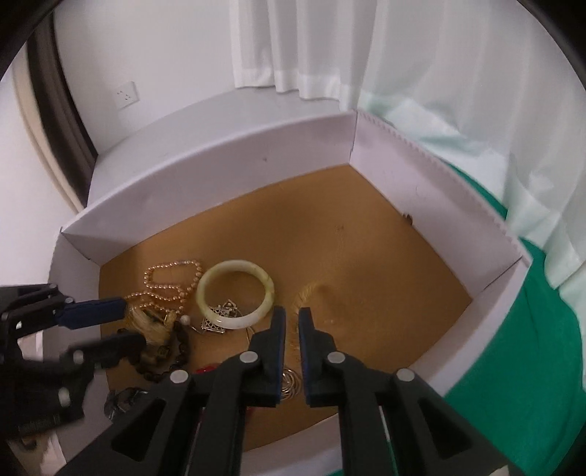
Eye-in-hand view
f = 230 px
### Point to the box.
(220,176)

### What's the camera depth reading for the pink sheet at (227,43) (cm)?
not in frame

